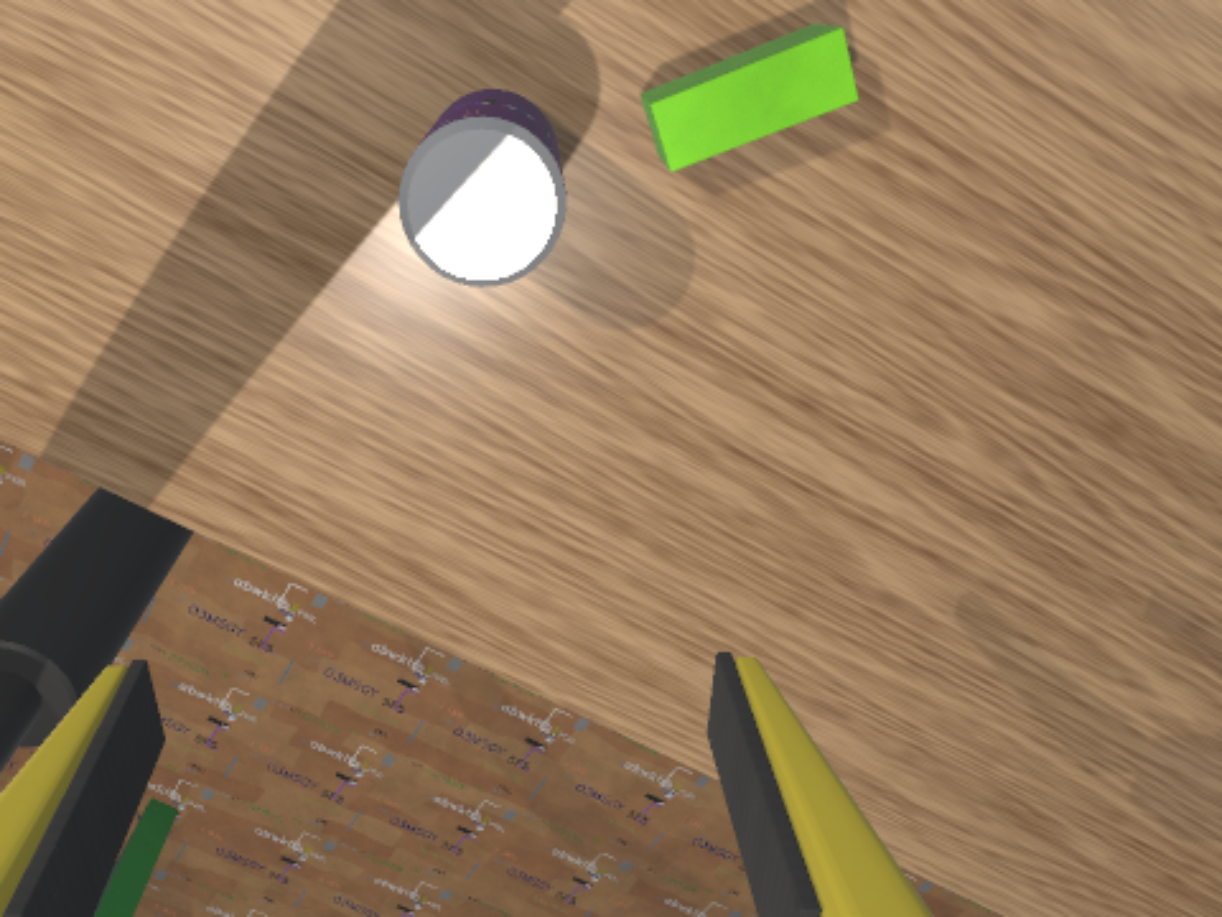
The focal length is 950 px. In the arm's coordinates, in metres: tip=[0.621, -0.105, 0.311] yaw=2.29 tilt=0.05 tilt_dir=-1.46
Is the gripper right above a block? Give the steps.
Block: pixel (749, 95)
Spot straight below the gripper: (499, 217)
Offset right in the picture ~ 0.108 m
Offset up in the picture ~ 0.037 m
Picture right, in the arm's axes = (cos(yaw), sin(yaw)) = (cos(2.29), sin(2.29)) = (-0.659, 0.752)
Picture up, in the arm's axes = (-sin(yaw), cos(yaw)) = (-0.752, -0.659)
Move = offset right * picture right + offset up * picture up = 0.108 * (-0.659, 0.752) + 0.037 * (-0.752, -0.659) = (-0.099, 0.057) m
New position = tip + move = (0.621, -0.105) + (-0.099, 0.057) = (0.522, -0.048) m
Length of the move = sqrt((-0.099)**2 + 0.057**2) = 0.114 m
Lined up (within 0.02 m)? 0.114 >= 0.02, so no
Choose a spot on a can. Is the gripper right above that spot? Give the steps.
Can: pixel (484, 189)
Spot straight below the gripper: (499, 217)
Offset right in the picture ~ -0.005 m
Offset up in the picture ~ 0.011 m
Picture right, in the arm's axes = (cos(yaw), sin(yaw)) = (cos(2.29), sin(2.29)) = (-0.659, 0.752)
Picture up, in the arm's axes = (-sin(yaw), cos(yaw)) = (-0.752, -0.659)
Move = offset right * picture right + offset up * picture up = -0.005 * (-0.659, 0.752) + 0.011 * (-0.752, -0.659) = (-0.005, -0.011) m
New position = tip + move = (0.621, -0.105) + (-0.005, -0.011) = (0.616, -0.116) m
Length of the move = sqrt((-0.005)**2 + (-0.011)**2) = 0.012 m
Lined up (within 0.02 m)? 0.012 < 0.02, so yes
